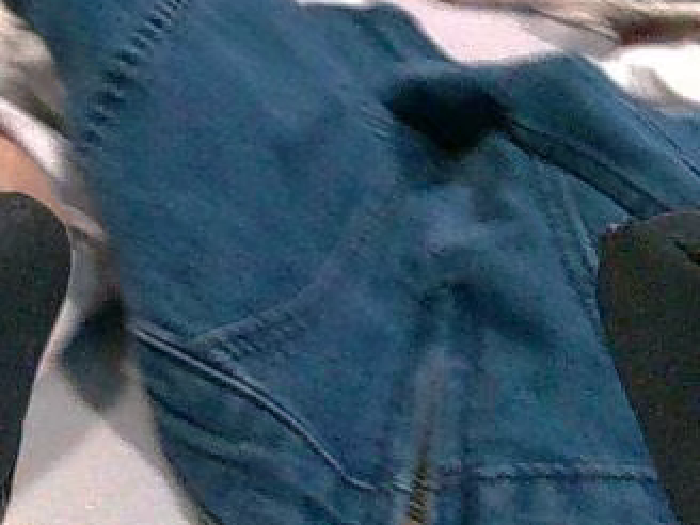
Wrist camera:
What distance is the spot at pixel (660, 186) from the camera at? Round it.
About 11 in

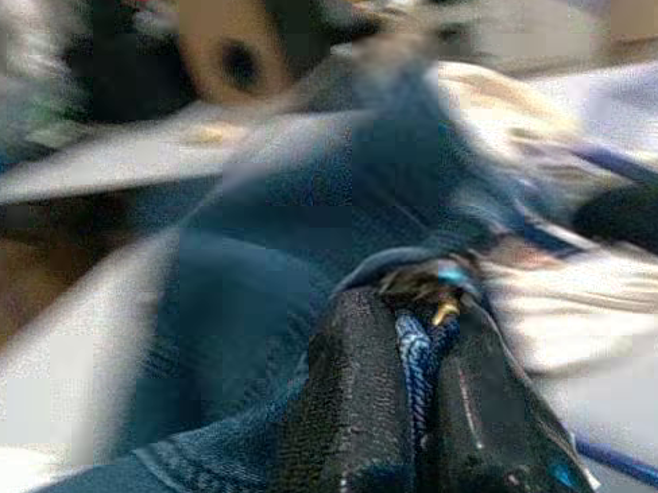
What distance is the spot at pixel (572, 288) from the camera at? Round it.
About 15 in

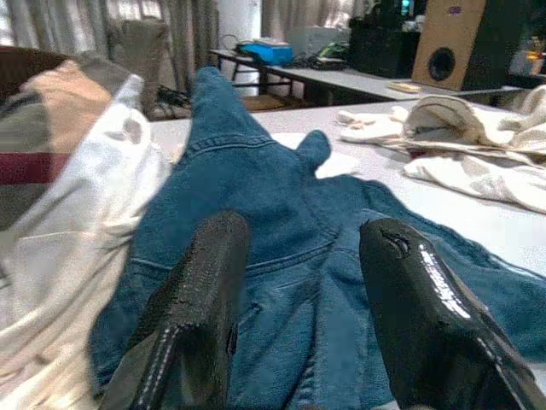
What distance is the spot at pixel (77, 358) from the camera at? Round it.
About 8 in

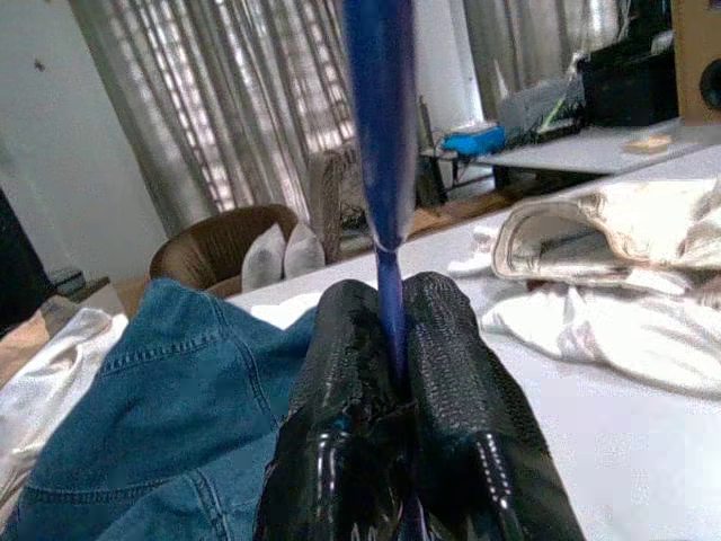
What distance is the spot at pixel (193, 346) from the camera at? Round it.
About 16 in

